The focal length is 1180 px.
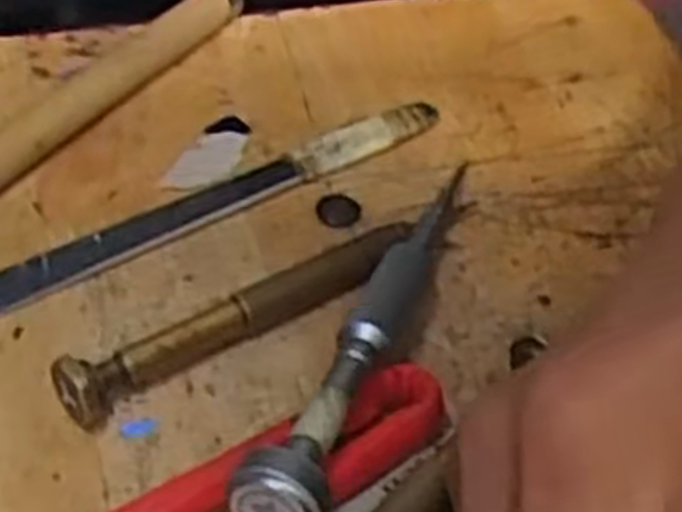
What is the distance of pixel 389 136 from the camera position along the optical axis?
301mm

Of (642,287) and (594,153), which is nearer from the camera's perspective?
(642,287)

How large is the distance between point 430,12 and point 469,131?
54mm

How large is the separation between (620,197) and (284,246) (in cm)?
8.6

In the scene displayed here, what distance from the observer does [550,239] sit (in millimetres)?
286

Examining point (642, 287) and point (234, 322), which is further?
point (234, 322)

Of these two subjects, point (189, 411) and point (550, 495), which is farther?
point (189, 411)

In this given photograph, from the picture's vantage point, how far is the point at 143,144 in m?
0.29

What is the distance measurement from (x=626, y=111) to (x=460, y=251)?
0.248ft

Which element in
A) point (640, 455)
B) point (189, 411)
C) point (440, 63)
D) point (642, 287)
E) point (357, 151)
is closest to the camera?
point (640, 455)

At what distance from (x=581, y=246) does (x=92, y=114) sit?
0.405 ft

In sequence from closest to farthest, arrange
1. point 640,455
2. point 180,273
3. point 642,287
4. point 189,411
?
point 640,455, point 642,287, point 189,411, point 180,273

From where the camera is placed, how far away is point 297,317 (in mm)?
259

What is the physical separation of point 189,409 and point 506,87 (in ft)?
0.46

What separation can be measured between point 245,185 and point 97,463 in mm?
86

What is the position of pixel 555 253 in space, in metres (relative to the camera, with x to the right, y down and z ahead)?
(0.051, 0.000, 0.283)

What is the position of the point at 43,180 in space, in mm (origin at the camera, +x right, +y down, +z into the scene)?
(-71, -18, 279)

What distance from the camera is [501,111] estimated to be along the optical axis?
319mm

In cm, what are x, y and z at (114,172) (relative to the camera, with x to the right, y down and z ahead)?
(-5.5, -2.0, 28.6)

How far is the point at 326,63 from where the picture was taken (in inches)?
12.84

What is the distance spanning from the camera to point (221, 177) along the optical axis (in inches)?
11.36

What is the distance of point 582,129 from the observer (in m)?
0.32

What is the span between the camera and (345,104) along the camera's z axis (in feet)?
1.03
